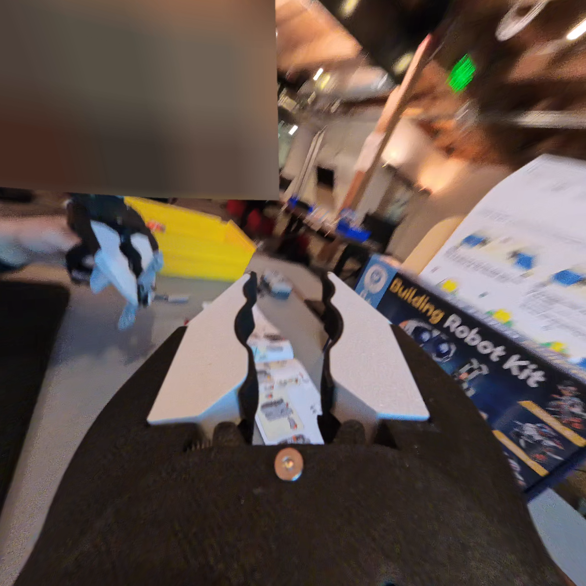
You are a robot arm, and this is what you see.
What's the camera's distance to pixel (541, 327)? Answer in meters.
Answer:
It's 0.354m away.
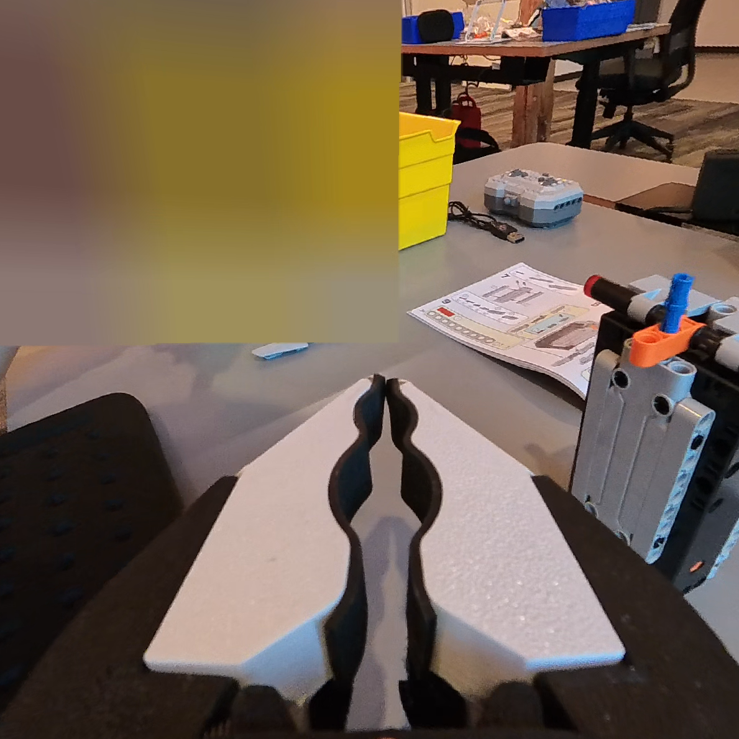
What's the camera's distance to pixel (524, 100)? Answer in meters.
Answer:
It's 3.454m away.
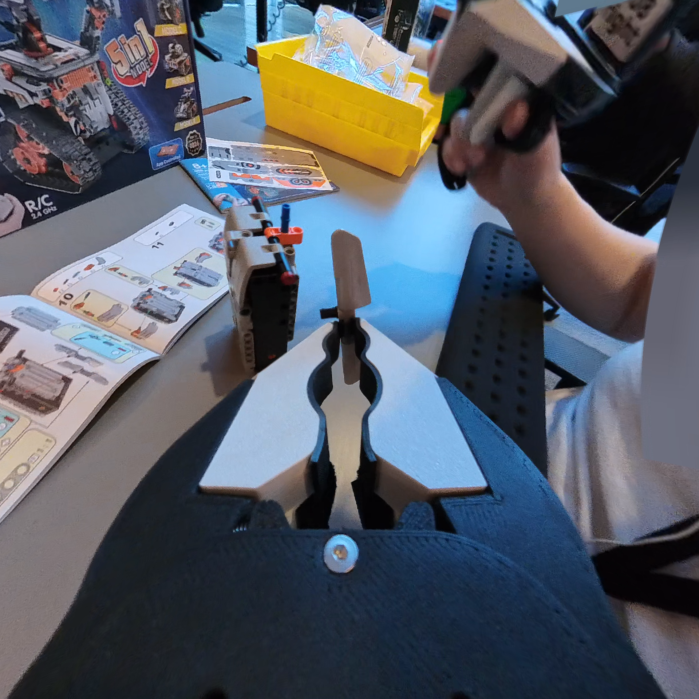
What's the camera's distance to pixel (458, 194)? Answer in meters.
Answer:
It's 0.526m away.
